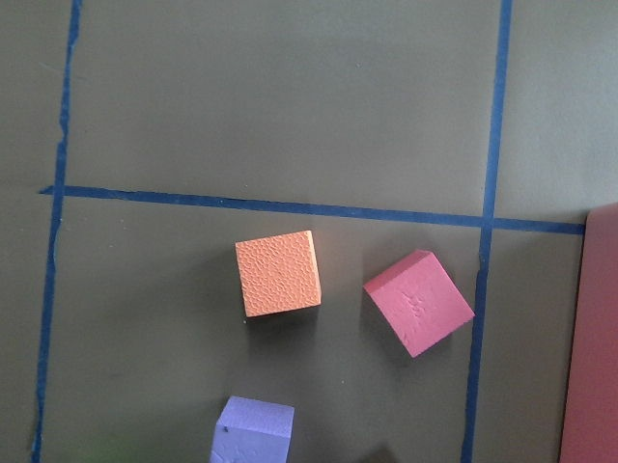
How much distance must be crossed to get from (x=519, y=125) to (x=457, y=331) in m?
0.20

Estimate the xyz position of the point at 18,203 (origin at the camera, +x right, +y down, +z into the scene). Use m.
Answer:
(-0.275, -0.026, 0.420)

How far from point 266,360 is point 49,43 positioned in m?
0.36

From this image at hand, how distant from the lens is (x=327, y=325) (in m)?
0.41

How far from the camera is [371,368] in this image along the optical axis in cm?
41.0

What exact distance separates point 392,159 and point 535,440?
0.945 feet

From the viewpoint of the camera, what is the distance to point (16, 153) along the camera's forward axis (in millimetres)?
420

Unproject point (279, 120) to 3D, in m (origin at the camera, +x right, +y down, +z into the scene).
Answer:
(-0.028, -0.102, 0.413)

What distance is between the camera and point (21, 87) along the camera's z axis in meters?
0.42

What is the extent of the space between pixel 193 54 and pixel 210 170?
109mm

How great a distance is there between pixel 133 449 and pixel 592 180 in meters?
0.49

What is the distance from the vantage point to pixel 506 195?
40.6cm

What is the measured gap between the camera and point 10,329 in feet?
1.38

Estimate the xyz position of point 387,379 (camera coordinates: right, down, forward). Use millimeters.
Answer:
(71, 137, 410)

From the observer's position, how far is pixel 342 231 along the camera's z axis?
0.41m

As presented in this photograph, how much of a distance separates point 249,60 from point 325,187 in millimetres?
138

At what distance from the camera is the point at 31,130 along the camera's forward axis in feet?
1.38

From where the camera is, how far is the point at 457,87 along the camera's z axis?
0.41 metres
